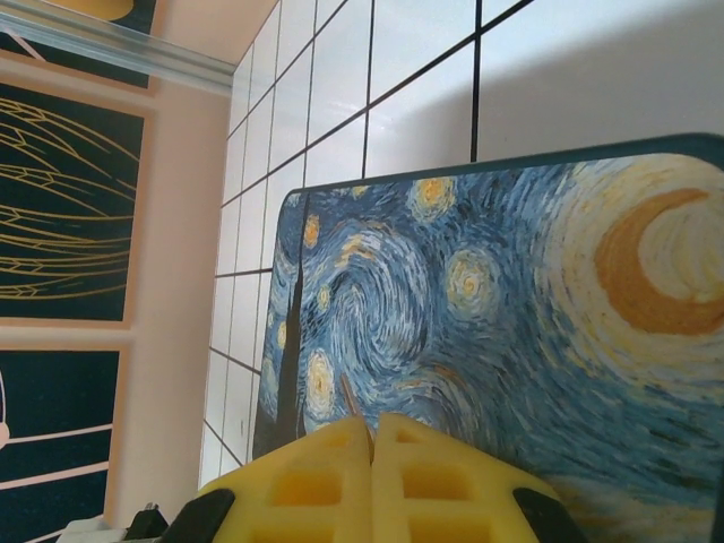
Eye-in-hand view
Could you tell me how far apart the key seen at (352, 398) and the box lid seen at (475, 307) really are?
about 5.5 cm
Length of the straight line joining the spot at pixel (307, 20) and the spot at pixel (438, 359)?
about 40.1 cm
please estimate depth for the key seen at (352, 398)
about 13.0 cm
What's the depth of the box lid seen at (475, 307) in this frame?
about 9.2 cm
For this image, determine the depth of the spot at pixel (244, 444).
about 45.3 cm
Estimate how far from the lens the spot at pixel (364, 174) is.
about 28.7 cm
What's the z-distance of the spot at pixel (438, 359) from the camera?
about 10.0 cm
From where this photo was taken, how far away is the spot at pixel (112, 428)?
about 63.3 cm
